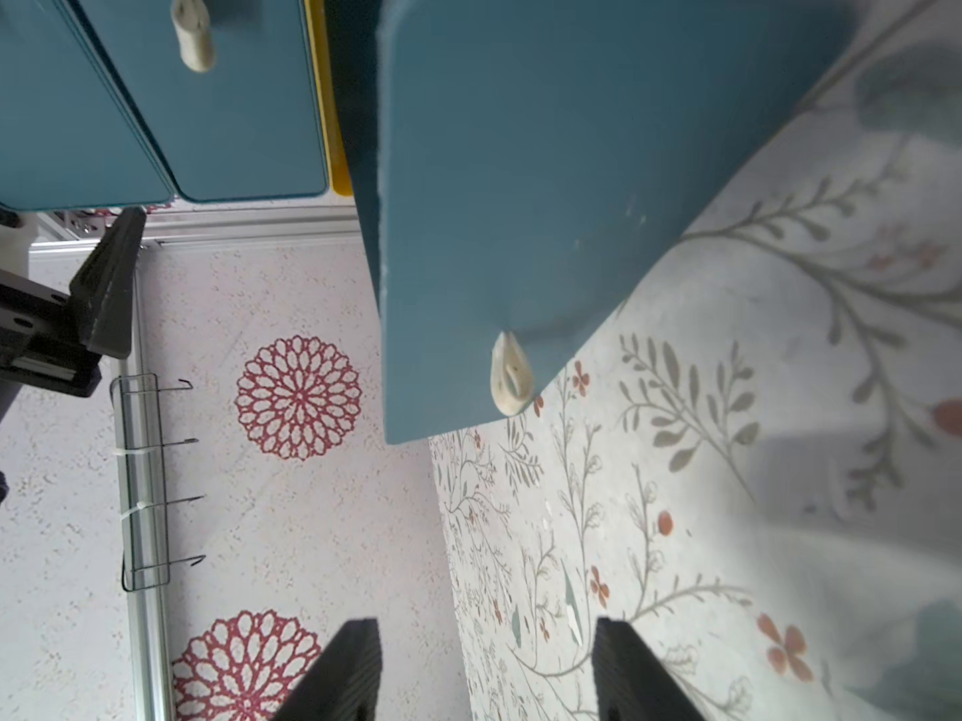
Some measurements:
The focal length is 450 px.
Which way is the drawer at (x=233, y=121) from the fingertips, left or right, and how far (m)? 0.106 metres to the left
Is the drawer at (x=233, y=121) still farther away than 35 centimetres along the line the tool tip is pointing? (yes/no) No
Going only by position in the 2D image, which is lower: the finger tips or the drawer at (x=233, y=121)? The finger tips
